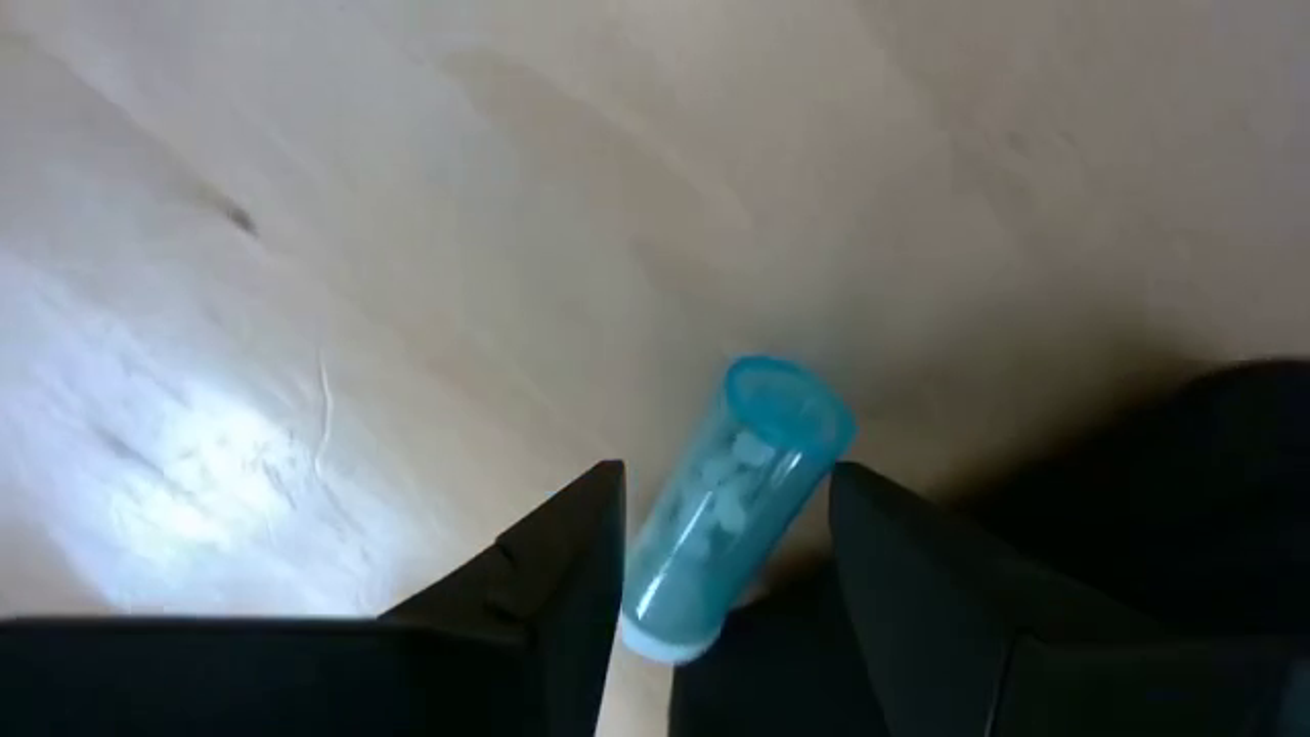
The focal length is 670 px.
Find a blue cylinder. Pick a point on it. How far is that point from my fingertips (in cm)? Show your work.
Where the fingertips would meet: pixel (722, 491), depth ≈ 11.0 cm
Blue cylinder: pixel (774, 432), depth ≈ 10.2 cm
Forward = object depth - fingertip depth = 10.2 - 11.0 = -0.8 cm
Right of the fingertips ≈ 0.7 cm
Down from the fingertips ≈ -1.0 cm
Straight-line distance = sqrt(forward^2 + right^2 + down^2) = sqrt((-0.8)^2 + 0.7^2 + (-1.0)^2) = 1.5 cm
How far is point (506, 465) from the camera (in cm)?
14.3
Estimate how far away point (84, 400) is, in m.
0.150
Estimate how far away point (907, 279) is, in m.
0.106
